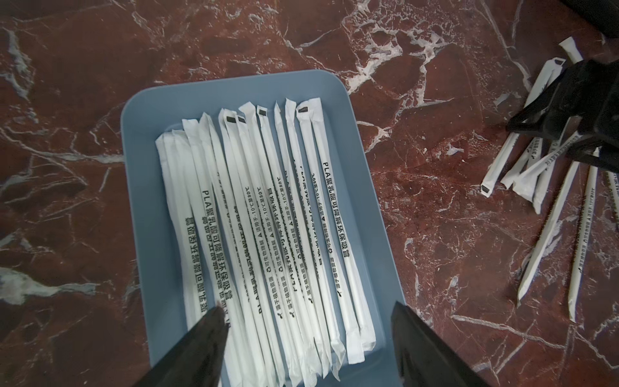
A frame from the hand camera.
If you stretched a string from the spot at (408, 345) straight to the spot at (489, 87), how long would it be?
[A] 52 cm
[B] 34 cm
B

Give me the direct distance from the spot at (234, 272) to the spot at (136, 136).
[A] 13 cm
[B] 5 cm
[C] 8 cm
A

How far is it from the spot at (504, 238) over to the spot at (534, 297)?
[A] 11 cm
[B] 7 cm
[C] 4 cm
B

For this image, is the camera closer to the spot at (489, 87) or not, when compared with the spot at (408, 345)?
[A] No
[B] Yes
A

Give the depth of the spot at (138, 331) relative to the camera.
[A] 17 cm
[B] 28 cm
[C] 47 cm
A

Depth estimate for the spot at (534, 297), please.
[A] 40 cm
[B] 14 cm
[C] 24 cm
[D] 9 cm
C

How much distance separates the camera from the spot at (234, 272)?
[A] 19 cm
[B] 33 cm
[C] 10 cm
A

